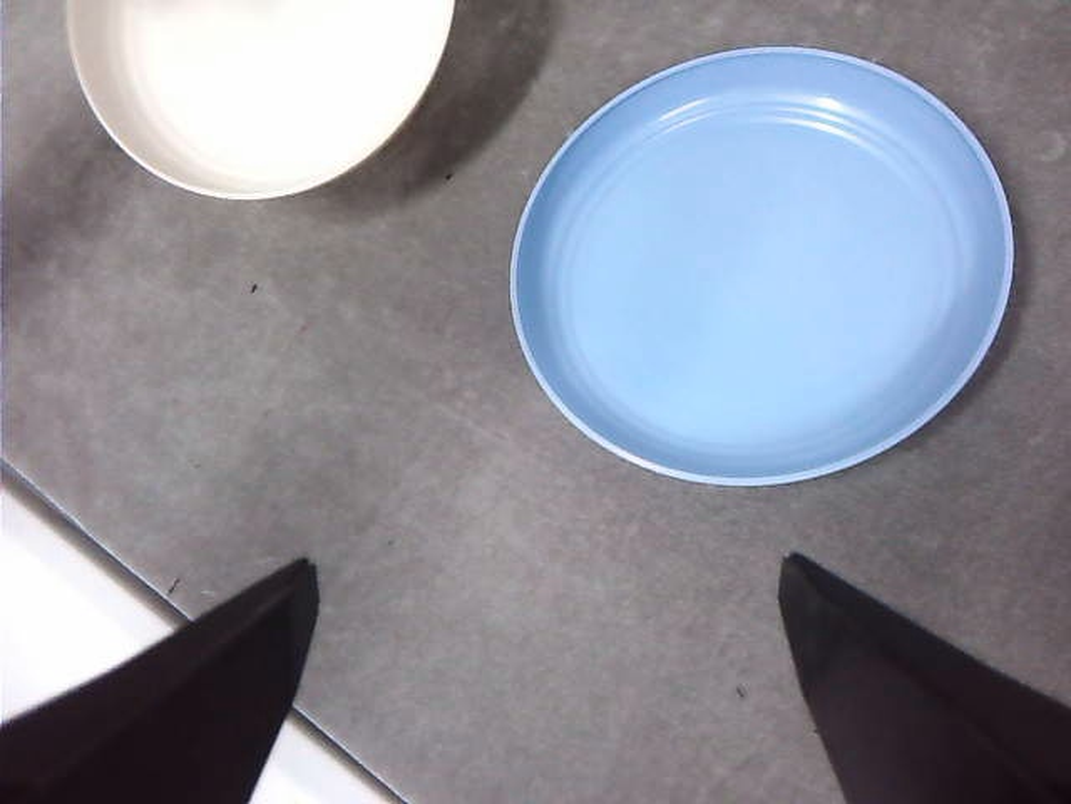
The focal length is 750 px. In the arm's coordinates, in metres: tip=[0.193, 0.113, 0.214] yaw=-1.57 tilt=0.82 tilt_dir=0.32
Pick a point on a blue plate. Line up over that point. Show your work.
Blue plate: at (762, 258)
Where the gripper would land: (704, 660)
Offset right in the image ≈ 0.039 m
Offset up in the image ≈ 0.165 m
Image right, in the arm's axes = (cos(yaw), sin(yaw)) = (cos(-1.57), sin(-1.57)) = (0.001, -1.000)
Image up, in the arm's axes = (-sin(yaw), cos(yaw)) = (1.000, 0.001)
Move = offset right × image right + offset up × image up = 0.039 × (0.001, -1.000) + 0.165 × (1.000, 0.001) = (0.165, -0.039) m
New position = tip + move = (0.193, 0.113) + (0.165, -0.039) = (0.358, 0.074) m
Length of the move = √(0.165² + (-0.039)²) = 0.170 m
Lined up to begin with (within 0.02 m)? 0.170 ≥ 0.02, so no
